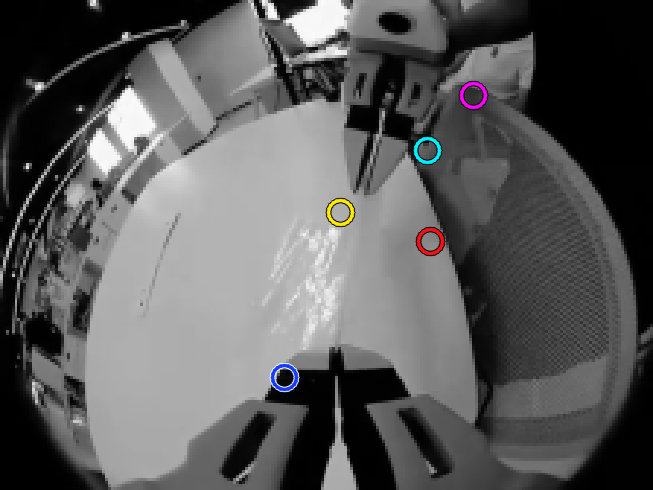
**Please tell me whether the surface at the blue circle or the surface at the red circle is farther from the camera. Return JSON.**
{"answer": "surface at the red circle"}

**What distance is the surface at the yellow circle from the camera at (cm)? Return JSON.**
{"answer_cm": 32.4}

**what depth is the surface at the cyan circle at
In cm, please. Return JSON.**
{"answer_cm": 31.1}

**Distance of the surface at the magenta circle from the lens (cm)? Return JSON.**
{"answer_cm": 18.8}

